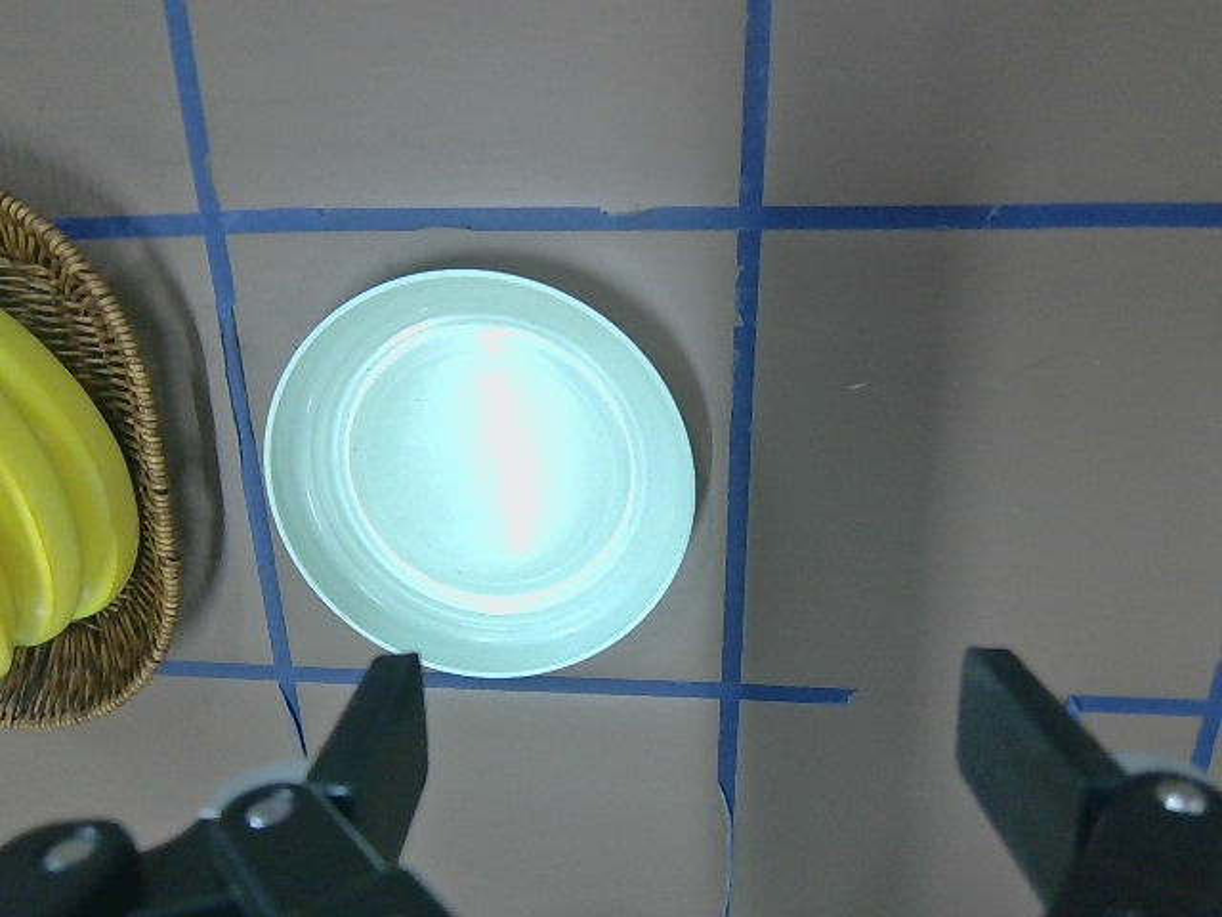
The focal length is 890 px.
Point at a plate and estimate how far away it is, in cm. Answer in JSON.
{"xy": [482, 476], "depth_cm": 42.1}
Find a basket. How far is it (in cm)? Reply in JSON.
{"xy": [69, 679], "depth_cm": 46.1}
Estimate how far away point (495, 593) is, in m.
0.439
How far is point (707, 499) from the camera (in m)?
0.422
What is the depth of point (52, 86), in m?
0.383
